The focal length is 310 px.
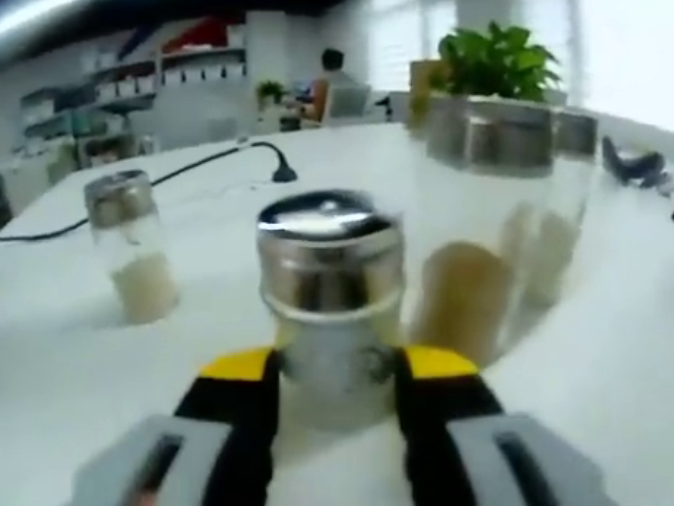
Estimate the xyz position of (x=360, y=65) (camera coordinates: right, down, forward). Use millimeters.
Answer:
(335, -2648, 3736)

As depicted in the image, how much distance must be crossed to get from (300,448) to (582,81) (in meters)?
2.54

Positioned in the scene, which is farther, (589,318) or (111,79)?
(111,79)

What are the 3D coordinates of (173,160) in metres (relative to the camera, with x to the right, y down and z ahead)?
(-0.412, -0.221, 0.659)

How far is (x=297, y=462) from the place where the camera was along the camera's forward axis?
0.325 ft

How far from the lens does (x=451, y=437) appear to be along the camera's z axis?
0.197 ft

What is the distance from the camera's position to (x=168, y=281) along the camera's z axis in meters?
0.17

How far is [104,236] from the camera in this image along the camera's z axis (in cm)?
13.7

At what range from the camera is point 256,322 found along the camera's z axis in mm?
174

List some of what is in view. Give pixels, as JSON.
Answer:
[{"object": "black cable", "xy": [198, 161]}, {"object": "glass seasoning bottle", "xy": [331, 291]}, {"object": "white table", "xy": [38, 366]}]

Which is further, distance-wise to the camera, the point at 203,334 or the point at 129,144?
the point at 129,144

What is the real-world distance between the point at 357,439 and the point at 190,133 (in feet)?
4.60

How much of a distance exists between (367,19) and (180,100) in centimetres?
350.7

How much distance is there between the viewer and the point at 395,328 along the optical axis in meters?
0.09

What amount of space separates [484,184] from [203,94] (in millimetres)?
1416

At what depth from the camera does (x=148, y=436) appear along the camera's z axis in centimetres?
5.6

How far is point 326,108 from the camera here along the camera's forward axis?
7.410 feet

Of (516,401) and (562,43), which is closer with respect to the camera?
(516,401)
